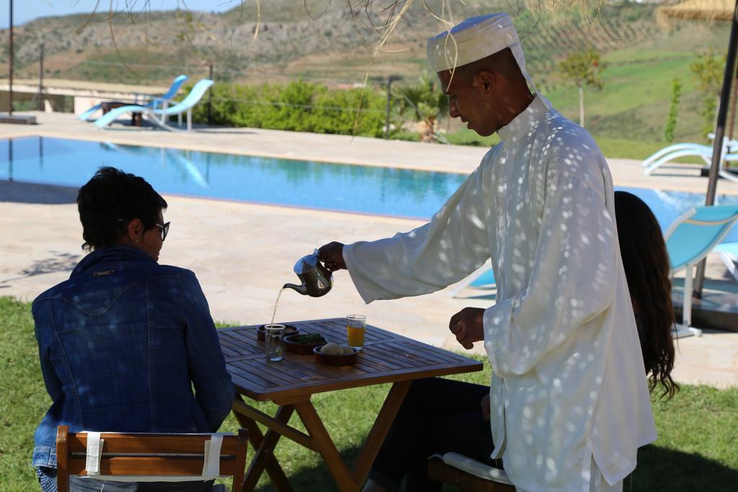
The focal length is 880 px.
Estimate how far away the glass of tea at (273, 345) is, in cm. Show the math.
Opposite edges: (275, 324), (273, 361)
True size ≈ 11.0 cm
Apparent size = √((275 - 273)² + (361 - 324)²) = 37 px
Distance = focal length · true size / apparent size = 880 · 11.0 / 37 = 261.6 cm
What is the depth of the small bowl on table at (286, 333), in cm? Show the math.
Opposite edges: (256, 337), (297, 327)
True size ≈ 13.2 cm
Apparent size = √((297 - 256)² + (337 - 327)²) = 42 px
Distance = focal length · true size / apparent size = 880 · 13.2 / 42 = 276.6 cm
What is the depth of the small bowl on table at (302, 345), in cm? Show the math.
Opposite edges: (283, 343), (326, 343)
True size ≈ 13.2 cm
Apparent size = 326 - 283 = 43 px
Distance = focal length · true size / apparent size = 880 · 13.2 / 43 = 270.1 cm
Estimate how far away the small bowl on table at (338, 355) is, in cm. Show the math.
Opposite edges: (313, 351), (357, 359)
True size ≈ 13.0 cm
Apparent size = √((357 - 313)² + (359 - 351)²) = 45 px
Distance = focal length · true size / apparent size = 880 · 13.0 / 45 = 254.2 cm
